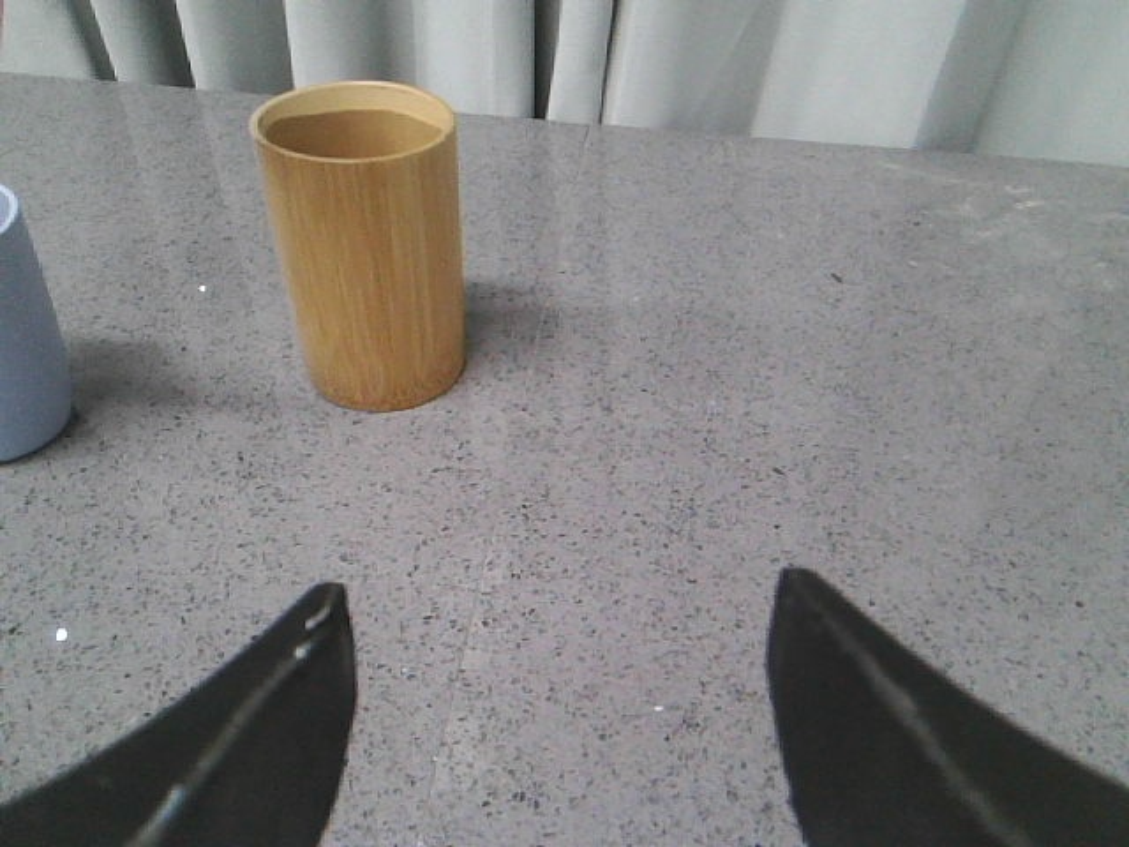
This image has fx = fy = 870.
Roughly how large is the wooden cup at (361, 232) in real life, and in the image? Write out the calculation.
Physical size ≈ 14.3 cm
Opposite edges: (348, 81), (378, 410)
Apparent size = sqrt((378 - 348)^2 + (410 - 81)^2) = 330 px
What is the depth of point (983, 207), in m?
0.589
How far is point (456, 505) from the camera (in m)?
0.370
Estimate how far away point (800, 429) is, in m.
0.415
